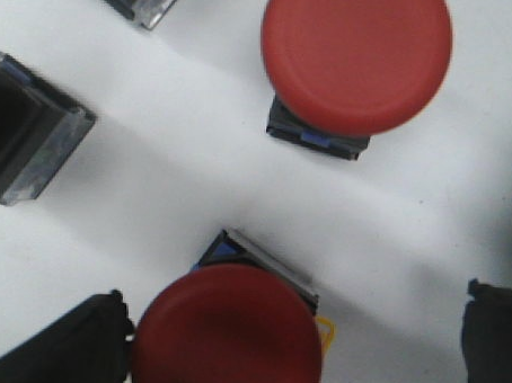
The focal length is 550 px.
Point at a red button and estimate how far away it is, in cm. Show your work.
Location: (358, 30)
Endpoints: (262, 45), (451, 45)
Size in the image = 451 - 262 = 189 px
Actual size ≈ 3.8 cm
Depth = focal length · actual size / size in the image = 550 · 3.8 / 189 = 11.1 cm
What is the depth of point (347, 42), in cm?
10.8
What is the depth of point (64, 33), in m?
0.180
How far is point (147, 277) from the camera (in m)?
0.182
